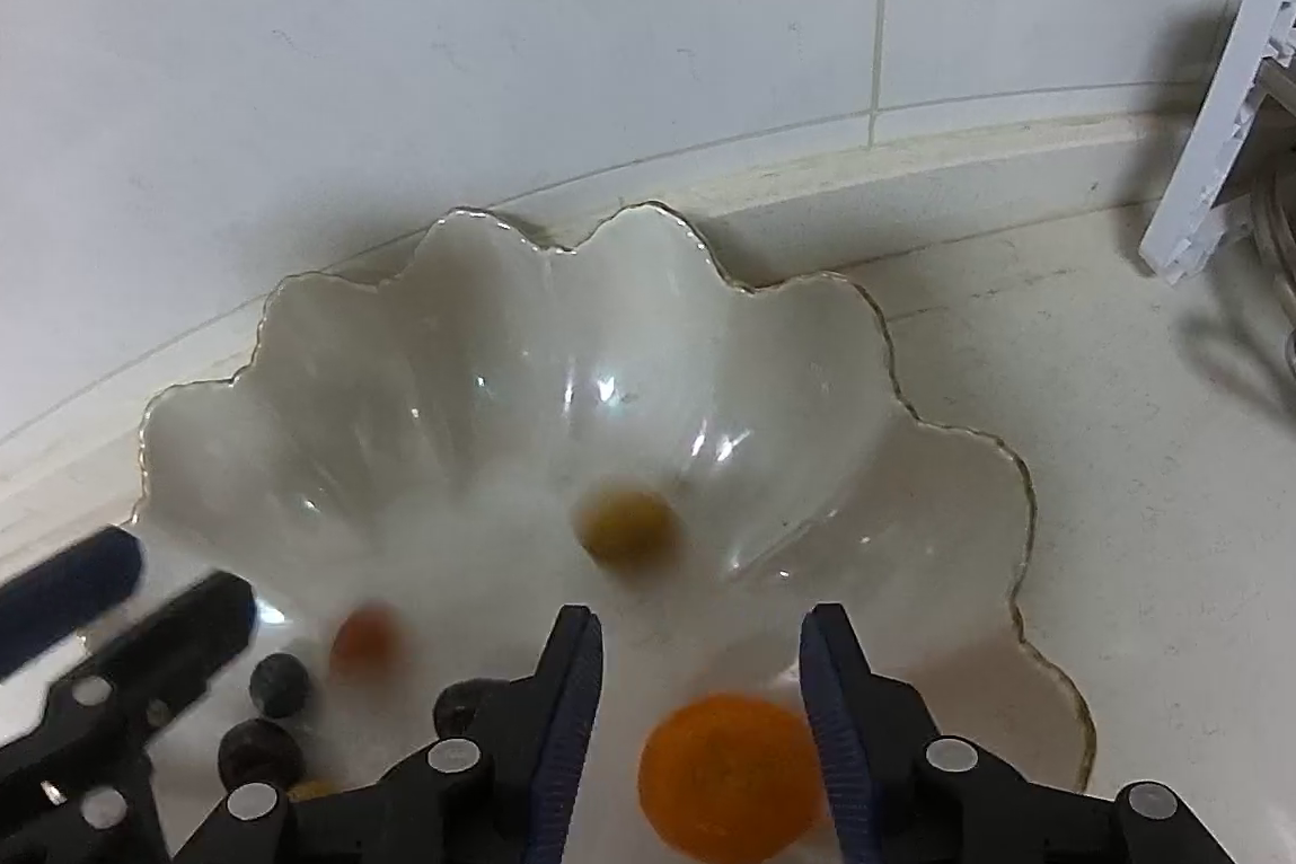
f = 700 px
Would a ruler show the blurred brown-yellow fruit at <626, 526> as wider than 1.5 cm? yep
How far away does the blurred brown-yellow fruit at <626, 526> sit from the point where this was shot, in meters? about 0.213 m
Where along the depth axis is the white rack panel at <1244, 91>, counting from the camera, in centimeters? about 15.5 cm
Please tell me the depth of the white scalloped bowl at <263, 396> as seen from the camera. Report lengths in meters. about 0.201 m
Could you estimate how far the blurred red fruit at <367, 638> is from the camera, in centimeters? about 20.3 cm
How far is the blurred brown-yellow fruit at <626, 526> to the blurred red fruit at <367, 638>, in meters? about 0.095 m
